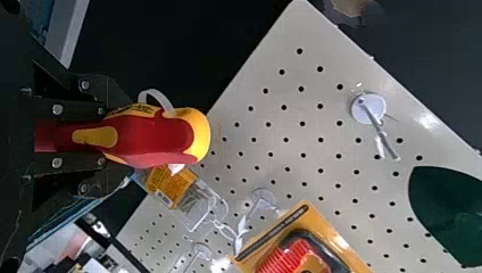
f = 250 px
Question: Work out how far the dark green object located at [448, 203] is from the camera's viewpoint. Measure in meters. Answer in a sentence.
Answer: It's roughly 0.199 m from the lens.

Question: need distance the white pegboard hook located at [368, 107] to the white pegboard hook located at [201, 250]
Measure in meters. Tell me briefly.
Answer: Looks like 0.346 m.

